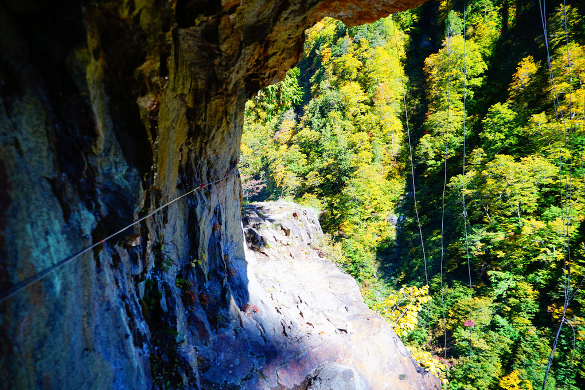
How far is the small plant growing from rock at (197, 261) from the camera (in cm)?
460.9
